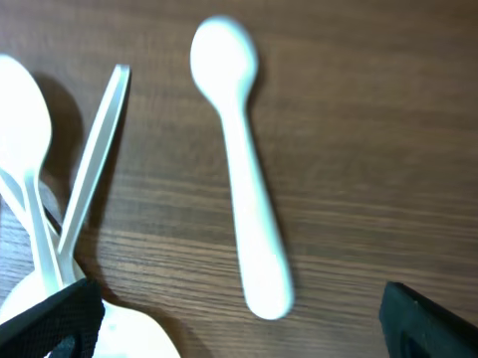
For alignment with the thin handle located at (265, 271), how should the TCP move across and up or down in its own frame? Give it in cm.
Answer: right 1.2, down 3.7
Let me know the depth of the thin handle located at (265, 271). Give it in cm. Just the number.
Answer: 15.9
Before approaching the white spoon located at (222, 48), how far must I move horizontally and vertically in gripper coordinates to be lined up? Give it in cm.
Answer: left 1.1, up 6.2
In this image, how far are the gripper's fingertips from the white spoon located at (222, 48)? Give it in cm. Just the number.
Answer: 13.7
